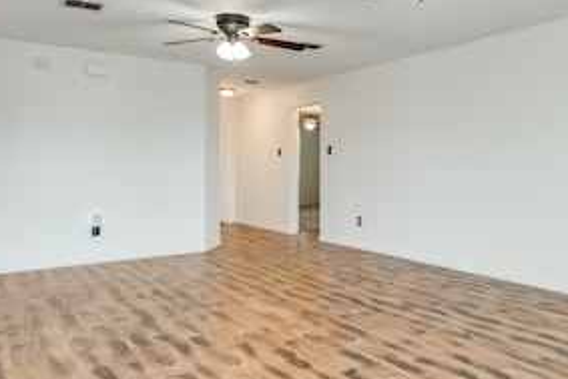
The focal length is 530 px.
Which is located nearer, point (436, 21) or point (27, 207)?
point (436, 21)

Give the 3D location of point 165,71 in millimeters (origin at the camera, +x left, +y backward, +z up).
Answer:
(1464, -7147, 1548)

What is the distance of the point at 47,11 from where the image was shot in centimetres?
500

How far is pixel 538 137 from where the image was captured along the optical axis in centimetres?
496

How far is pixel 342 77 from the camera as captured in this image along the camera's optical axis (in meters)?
7.79

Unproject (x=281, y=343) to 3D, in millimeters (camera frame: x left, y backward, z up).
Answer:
(-18, -3703, -1034)

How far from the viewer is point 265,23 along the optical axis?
5.14 m

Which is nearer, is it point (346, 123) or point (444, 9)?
point (444, 9)

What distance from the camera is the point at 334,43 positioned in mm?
5845

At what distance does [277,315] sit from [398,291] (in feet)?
4.32

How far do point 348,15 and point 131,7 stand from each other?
1865 mm

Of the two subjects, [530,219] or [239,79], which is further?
[239,79]

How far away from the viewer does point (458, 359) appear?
327 centimetres

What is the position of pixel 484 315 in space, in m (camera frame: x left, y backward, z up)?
(-1.64, -4.17, -1.02)

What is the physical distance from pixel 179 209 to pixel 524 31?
190 inches

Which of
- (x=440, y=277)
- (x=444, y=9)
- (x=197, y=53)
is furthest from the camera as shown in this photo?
(x=197, y=53)

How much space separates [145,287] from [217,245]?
2423mm

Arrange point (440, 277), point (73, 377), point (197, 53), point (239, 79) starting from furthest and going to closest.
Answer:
point (239, 79) > point (197, 53) > point (440, 277) > point (73, 377)

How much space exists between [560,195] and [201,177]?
15.1 feet

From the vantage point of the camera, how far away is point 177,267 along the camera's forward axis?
21.3 ft

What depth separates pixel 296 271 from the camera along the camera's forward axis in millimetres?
6079

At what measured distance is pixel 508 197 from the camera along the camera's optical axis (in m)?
5.29

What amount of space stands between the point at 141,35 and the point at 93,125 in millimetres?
1495
